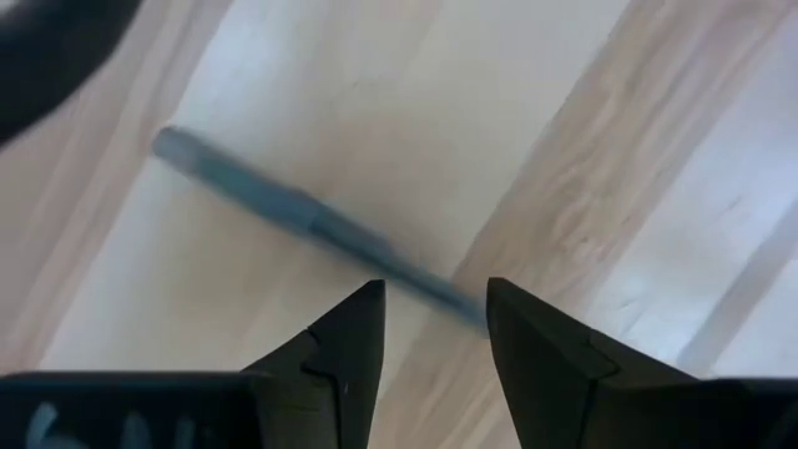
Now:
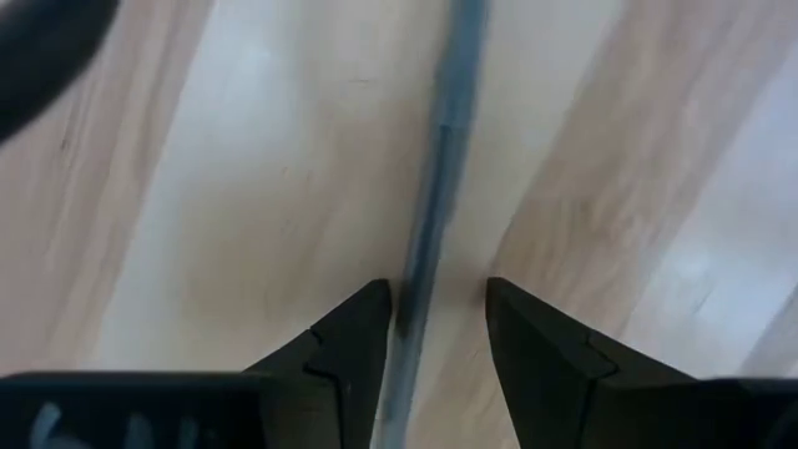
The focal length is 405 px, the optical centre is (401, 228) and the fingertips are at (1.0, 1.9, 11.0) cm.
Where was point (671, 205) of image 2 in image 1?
[617, 231]
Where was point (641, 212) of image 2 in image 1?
[594, 234]
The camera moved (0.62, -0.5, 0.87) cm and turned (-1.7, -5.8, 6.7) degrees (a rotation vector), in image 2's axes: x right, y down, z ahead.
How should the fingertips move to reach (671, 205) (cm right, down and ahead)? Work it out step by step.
Same point in image 1: (617, 231)
Lens distortion: small
With the camera's turn undone = (617, 231) rotated by (1.7, 5.8, -6.7) degrees = (671, 189)
Disparity in y = 189 - 205 = -16 px
Pixels from centre = 189 - 228 = -39 px
Depth = (focal length * move down - pixels from centre * move ahead) / disparity = (405 * (-0.5) - (-39) * 0.87) / (-16) = (-202.5 - (-33.93)) / (-16) = -168.57 / (-16) = 10.5 cm
Right of the camera = (x - centre x) * depth / focal length = (671 - 401) * 10.5 / 405 = 7.0 cm
Down from the camera = (y - centre y) * depth / focal length = (205 - 228) * 10.5 / 405 = -0.6 cm
Offset = (right, down, depth) - fingertips = (7.0, -0.6, 10.5) - (1.0, 1.9, 11.0) = (6.0, -2.5, -0.5) cm
Between the fingers? no
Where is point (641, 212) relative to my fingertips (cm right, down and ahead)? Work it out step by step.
Same point in image 1: (594, 234)
Lens distortion: small
With the camera's turn undone = (594, 234) rotated by (1.7, 5.8, -6.7) degrees = (646, 196)
Disparity in y = 196 - 212 = -16 px
Pixels from centre = 196 - 228 = -32 px
Depth = (focal length * move down - pixels from centre * move ahead) / disparity = (405 * (-0.5) - (-32) * 0.87) / (-16) = (-202.5 - (-27.84)) / (-16) = -174.66 / (-16) = 10.9 cm
Right of the camera = (x - centre x) * depth / focal length = (641 - 401) * 10.9 / 405 = 6.5 cm
Down from the camera = (y - centre y) * depth / focal length = (212 - 228) * 10.9 / 405 = -0.4 cm
Offset = (right, down, depth) - fingertips = (6.5, -0.4, 10.9) - (1.0, 1.9, 11.0) = (5.5, -2.3, -0.1) cm
Between the fingers? no
